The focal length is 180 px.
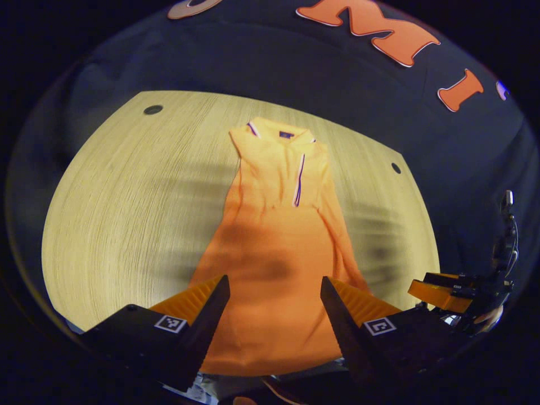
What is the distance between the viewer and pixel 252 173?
0.313m

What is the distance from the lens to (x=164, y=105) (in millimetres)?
388

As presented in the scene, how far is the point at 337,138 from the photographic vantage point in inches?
18.55

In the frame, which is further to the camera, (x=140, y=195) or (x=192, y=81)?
(x=192, y=81)

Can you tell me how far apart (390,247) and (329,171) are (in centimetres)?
23.0

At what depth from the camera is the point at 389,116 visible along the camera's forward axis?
1.410ft

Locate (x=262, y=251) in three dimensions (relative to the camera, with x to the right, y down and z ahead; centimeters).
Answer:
(-1.1, 8.3, 25.8)

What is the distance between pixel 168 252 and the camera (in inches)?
8.35

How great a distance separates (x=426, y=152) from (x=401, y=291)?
2.159 ft

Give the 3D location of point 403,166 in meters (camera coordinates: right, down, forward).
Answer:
(0.497, -0.159, 0.526)

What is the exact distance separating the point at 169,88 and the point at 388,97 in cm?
69.5

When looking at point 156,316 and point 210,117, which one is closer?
point 156,316

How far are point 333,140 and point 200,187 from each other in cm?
38.4

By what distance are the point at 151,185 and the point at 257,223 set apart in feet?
0.643

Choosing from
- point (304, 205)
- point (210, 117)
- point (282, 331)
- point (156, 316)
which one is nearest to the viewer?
point (156, 316)

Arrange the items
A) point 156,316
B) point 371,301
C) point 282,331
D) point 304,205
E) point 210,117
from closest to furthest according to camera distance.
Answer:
1. point 156,316
2. point 371,301
3. point 282,331
4. point 304,205
5. point 210,117

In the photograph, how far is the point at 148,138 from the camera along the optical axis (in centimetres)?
31.1

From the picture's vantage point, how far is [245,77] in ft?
1.304

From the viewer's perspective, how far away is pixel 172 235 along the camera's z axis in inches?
8.90

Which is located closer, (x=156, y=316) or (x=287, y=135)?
(x=156, y=316)

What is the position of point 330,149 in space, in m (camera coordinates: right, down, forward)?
(0.153, -0.156, 0.425)

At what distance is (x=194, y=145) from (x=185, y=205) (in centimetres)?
15.2

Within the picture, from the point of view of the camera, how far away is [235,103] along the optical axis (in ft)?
1.479
